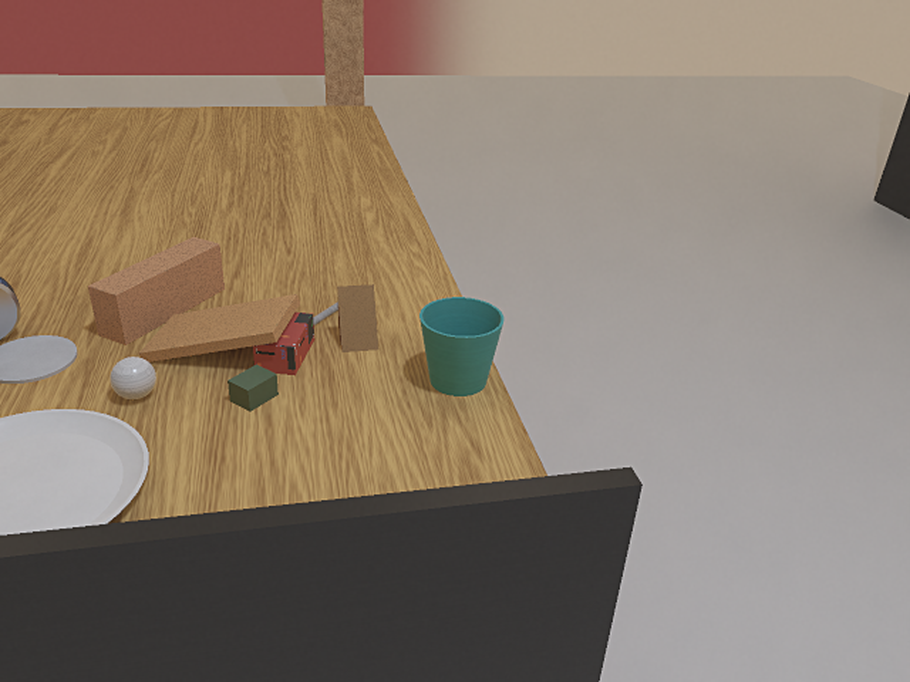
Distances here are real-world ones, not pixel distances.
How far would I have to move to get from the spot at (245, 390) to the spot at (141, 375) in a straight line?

approx. 11 cm

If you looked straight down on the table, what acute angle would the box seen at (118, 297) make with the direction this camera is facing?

approx. 25°

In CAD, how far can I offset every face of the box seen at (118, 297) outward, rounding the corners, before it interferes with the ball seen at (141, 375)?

approx. 9 cm

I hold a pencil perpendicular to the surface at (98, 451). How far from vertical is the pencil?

approx. 0°

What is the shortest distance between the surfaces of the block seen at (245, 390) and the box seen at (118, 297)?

approx. 18 cm

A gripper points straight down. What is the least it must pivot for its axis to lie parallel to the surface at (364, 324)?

approx. 32°

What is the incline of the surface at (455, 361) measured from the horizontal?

approx. 80°

